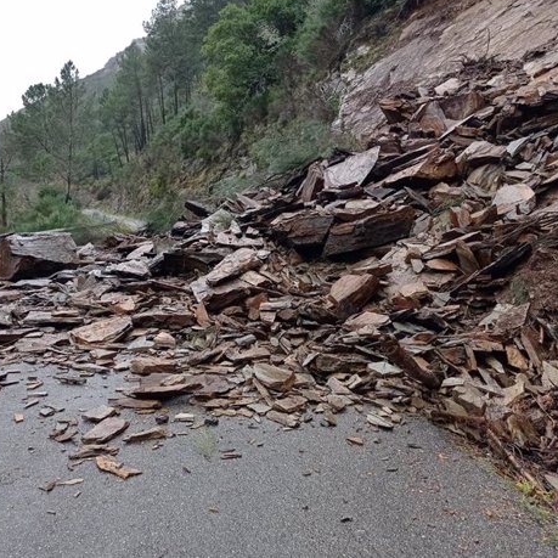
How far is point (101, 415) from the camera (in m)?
3.017
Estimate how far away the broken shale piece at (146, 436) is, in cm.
277.7
